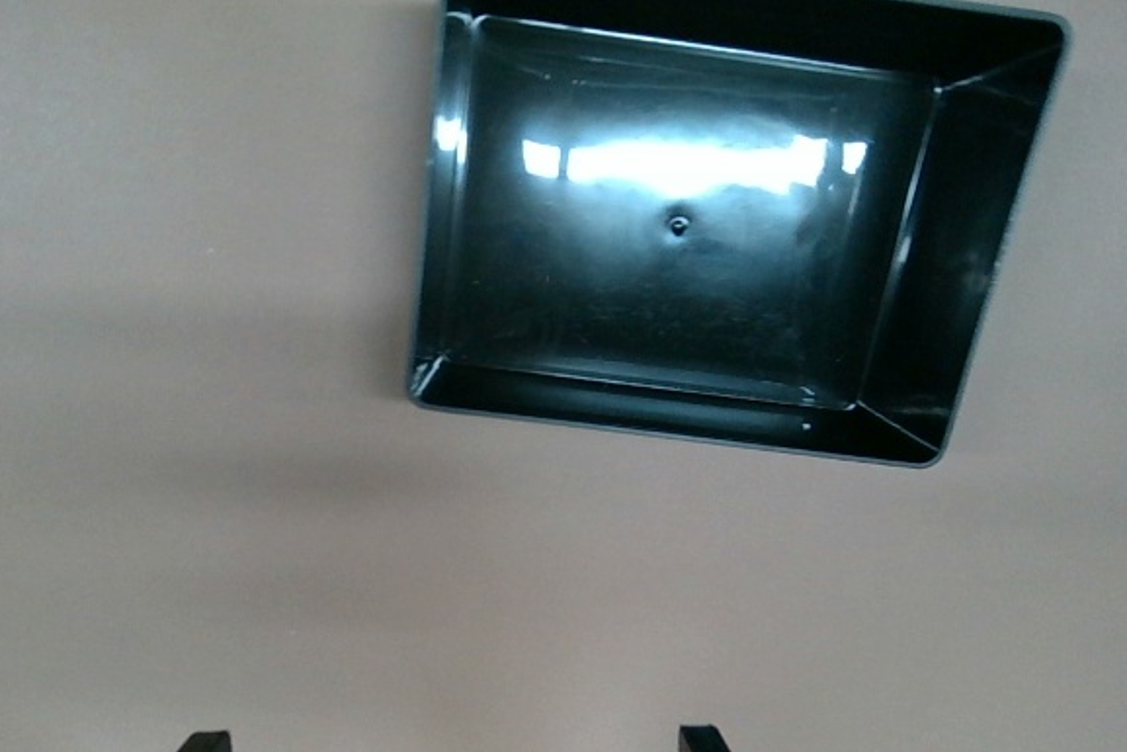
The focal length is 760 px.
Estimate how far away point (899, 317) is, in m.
0.506
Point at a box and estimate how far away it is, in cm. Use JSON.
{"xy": [737, 217], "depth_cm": 50.2}
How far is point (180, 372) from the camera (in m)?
0.533
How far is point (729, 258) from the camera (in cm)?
51.0
